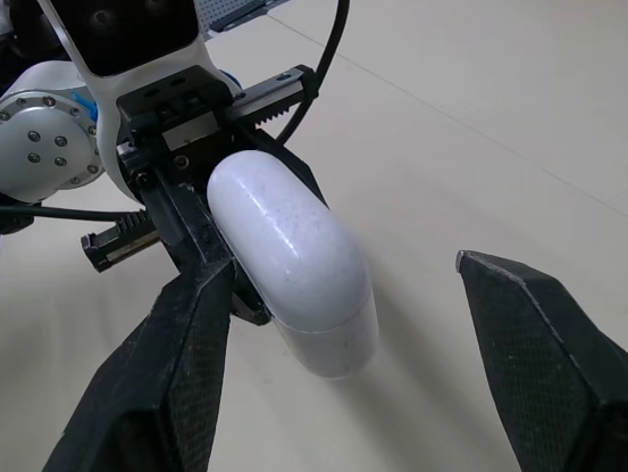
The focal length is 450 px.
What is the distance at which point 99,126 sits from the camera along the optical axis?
15.2cm

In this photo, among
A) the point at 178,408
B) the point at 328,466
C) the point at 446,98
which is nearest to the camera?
the point at 178,408

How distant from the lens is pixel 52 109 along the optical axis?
7.94 inches

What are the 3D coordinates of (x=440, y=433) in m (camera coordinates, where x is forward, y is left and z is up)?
(0.205, -0.058, -0.091)

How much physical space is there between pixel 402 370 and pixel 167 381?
0.189 meters

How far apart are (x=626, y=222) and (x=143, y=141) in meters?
0.263

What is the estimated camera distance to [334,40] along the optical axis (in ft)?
0.636

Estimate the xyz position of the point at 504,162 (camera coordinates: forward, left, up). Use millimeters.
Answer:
(317, -136, 53)

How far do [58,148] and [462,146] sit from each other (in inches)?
10.76

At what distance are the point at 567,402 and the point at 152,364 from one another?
0.059m

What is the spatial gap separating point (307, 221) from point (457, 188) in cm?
24.7

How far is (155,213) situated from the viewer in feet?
0.458

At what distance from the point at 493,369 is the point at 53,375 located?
29.9 cm

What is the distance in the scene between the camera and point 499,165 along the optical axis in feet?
1.039

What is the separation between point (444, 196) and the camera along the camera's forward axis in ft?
1.008

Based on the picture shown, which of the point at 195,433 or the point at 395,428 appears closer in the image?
the point at 195,433

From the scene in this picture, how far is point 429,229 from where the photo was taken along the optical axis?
289 millimetres

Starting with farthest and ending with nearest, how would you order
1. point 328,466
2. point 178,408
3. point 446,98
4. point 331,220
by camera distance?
point 446,98 → point 328,466 → point 331,220 → point 178,408

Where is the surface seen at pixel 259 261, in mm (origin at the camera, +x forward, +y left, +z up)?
(87, 11, -5)

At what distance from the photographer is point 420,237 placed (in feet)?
0.941

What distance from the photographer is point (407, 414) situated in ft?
0.708

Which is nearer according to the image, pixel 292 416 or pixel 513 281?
pixel 513 281

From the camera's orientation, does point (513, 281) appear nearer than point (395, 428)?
Yes
